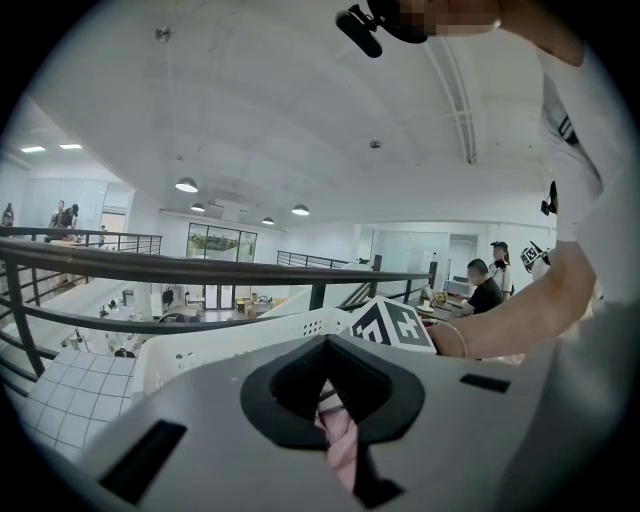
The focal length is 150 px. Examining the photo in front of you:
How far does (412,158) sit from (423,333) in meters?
4.077

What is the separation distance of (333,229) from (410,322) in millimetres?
5084

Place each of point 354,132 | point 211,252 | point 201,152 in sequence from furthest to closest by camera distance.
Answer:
1. point 211,252
2. point 201,152
3. point 354,132

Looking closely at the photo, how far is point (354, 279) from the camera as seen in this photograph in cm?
86.0

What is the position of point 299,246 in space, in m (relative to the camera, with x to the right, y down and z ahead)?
(-0.840, -0.432, 6.051)

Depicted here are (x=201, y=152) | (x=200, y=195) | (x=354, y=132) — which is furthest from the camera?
(x=200, y=195)

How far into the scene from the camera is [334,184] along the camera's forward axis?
4.679 m

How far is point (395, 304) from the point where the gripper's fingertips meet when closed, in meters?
0.091

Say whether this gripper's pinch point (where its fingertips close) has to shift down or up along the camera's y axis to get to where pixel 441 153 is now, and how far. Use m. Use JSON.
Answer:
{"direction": "up", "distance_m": 2.249}

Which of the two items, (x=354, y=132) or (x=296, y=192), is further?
(x=296, y=192)

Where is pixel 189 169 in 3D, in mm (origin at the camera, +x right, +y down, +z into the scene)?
(-4253, -2861, 3586)

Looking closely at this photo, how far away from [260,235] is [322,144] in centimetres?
438.8

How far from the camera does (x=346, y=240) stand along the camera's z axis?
477.6cm

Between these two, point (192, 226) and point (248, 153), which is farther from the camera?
point (192, 226)

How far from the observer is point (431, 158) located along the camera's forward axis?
260.3 cm

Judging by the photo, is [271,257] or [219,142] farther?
[271,257]

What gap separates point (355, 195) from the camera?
4200 mm

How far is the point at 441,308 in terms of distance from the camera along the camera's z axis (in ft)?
3.926

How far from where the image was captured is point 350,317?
0.315 metres

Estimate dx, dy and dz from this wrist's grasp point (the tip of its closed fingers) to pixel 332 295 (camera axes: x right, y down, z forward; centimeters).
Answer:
(23.6, 71.6, 285.5)

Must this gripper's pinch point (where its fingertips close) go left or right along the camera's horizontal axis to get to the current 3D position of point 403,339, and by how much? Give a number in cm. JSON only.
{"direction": "right", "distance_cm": 6.6}

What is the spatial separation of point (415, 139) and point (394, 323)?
364.6 centimetres

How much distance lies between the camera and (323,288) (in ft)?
2.434

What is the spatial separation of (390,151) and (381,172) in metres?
0.751

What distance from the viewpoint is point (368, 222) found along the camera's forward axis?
3.940 meters

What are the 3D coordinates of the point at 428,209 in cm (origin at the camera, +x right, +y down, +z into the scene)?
(233.9, -103.4, 278.6)

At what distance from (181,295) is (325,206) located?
25.236 ft
